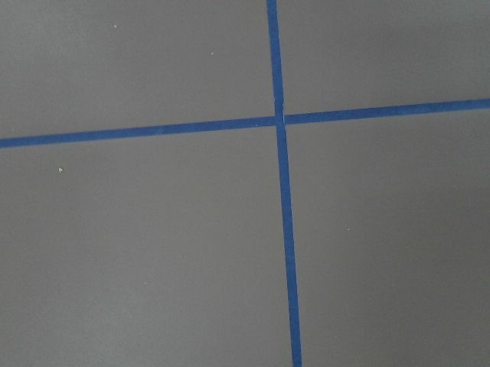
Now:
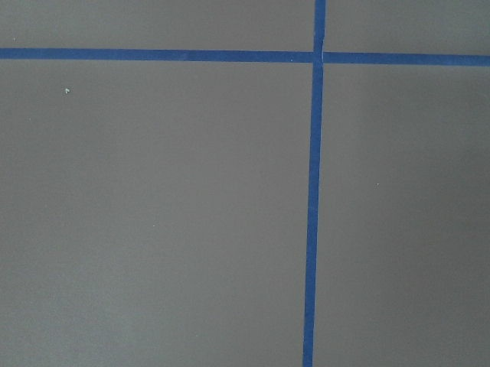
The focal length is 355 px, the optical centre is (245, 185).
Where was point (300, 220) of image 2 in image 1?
[279, 269]
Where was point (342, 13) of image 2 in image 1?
[298, 79]
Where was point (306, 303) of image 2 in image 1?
[293, 347]
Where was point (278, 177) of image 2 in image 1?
[254, 231]
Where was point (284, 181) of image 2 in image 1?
[260, 234]
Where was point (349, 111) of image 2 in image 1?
[314, 165]
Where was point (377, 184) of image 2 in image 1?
[347, 230]
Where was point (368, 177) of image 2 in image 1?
[338, 224]
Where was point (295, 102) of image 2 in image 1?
[263, 162]
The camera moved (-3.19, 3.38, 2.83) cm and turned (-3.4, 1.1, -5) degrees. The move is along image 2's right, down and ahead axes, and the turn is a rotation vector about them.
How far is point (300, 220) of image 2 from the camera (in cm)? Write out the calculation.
In image 1: (279, 269)
Lens distortion: small
Corrected for the turn = (279, 269) rotated by (3.4, -1.1, 5) degrees = (265, 249)
Parallax in x = 265 - 300 = -35 px
Pixels from centre = 265 - 245 = 20 px
Depth = (focal length * move right - pixels from centre * move ahead) / parallax = (355 * (-3.19) - 20 * 2.83) / (-35) = (-1132.45 - 56.6) / (-35) = -1189.05 / (-35) = 34.0 cm
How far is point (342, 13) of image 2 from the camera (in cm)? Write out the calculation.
In image 1: (298, 79)
Lens distortion: small
Corrected for the turn = (298, 79) rotated by (3.4, -1.1, 5) degrees = (302, 61)
Parallax in y = 61 - 13 = 48 px
Pixels from centre = 61 - 185 = -124 px
Depth = (focal length * move down - pixels from centre * move ahead) / parallax = (355 * 3.38 - (-124) * 2.83) / 48 = (1199.9 - (-350.92)) / 48 = 1550.82 / 48 = 32.3 cm
